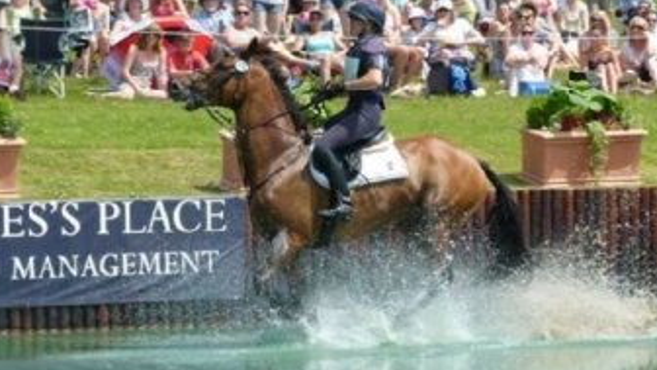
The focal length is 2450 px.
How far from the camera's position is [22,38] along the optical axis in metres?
28.7

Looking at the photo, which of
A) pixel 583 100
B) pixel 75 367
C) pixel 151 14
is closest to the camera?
pixel 75 367

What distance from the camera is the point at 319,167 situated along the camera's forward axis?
20.5 metres

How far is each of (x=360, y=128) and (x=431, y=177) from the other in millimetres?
1022

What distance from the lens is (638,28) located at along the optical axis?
3003 cm

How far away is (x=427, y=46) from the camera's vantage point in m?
29.2

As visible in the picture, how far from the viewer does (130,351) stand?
2080 cm

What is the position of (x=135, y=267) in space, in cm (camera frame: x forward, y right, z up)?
(2223, -175, -75)

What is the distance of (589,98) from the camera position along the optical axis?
24.0m

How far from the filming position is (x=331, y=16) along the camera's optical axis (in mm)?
29796

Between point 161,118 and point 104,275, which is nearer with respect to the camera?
point 104,275

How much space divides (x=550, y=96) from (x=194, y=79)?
15.9 feet

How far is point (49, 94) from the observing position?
94.2 ft

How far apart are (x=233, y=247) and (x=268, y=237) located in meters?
1.71

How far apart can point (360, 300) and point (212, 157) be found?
12.8 feet

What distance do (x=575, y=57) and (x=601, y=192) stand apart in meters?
6.58

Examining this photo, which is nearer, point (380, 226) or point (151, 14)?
point (380, 226)

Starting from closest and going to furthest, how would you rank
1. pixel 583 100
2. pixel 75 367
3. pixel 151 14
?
pixel 75 367 → pixel 583 100 → pixel 151 14

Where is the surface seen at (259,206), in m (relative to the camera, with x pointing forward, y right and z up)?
(20.68, -0.59, -0.18)

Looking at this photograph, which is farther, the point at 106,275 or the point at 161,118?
the point at 161,118

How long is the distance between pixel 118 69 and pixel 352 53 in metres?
8.76

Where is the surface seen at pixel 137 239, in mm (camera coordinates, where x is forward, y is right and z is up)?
(22282, -1734, -498)

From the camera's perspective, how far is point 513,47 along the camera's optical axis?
97.0 feet
